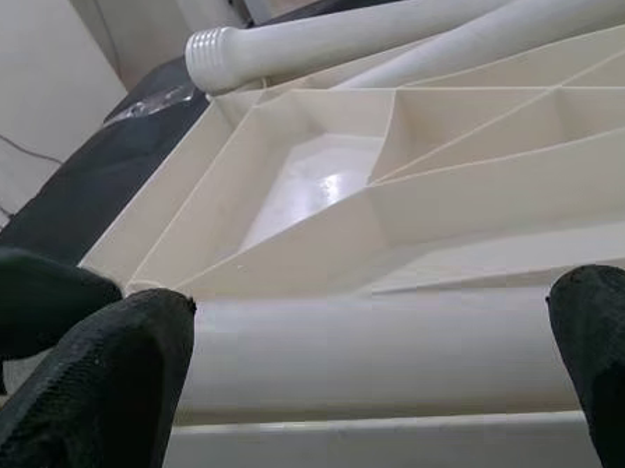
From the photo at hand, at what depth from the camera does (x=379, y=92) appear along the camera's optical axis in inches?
13.64

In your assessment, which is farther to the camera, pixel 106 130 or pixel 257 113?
pixel 106 130

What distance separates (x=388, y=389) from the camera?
15.2cm

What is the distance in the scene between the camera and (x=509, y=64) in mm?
309

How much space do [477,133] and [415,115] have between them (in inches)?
2.71

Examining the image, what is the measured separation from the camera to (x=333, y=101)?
38.5cm

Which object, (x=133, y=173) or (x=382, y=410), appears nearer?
(x=382, y=410)

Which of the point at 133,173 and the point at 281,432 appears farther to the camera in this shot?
the point at 133,173

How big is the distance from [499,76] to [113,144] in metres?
0.437

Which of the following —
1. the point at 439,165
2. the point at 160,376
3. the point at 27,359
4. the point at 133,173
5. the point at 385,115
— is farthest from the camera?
the point at 133,173

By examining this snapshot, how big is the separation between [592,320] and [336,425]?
88 millimetres

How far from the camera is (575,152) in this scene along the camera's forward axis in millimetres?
220

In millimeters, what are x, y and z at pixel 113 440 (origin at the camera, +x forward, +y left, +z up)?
(71, 24, -26)

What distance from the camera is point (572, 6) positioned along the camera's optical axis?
0.314 metres

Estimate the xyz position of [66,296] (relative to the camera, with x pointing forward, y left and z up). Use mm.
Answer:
(149, 63, -16)

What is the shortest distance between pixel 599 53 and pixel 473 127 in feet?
0.251

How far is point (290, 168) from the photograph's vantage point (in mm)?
375

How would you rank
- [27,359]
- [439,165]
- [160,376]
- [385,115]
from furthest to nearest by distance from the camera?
[385,115] > [439,165] > [27,359] > [160,376]

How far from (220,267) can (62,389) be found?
0.182m

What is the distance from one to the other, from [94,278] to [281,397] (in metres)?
0.062

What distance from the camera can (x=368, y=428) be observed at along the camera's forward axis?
14.9 centimetres

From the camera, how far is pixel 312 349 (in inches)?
6.35

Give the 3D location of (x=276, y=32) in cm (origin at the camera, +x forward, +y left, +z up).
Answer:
(43.2, 2.7, 15.0)
